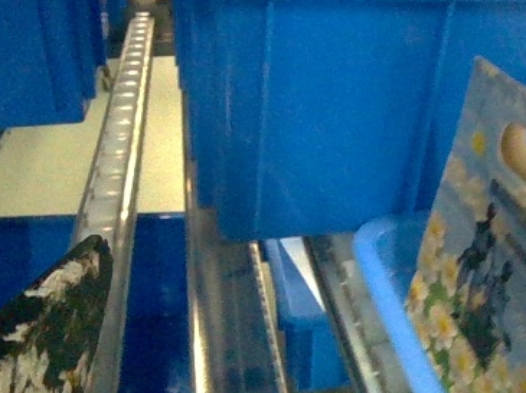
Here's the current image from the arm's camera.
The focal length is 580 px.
<question>How far to the side of the end effector does the flowered bag lie (mm)?</question>
<answer>Around 75 mm to the right.</answer>
<question>What's the distance to the flowered bag from the camera position (mm)?</question>
<answer>That's 245 mm.</answer>
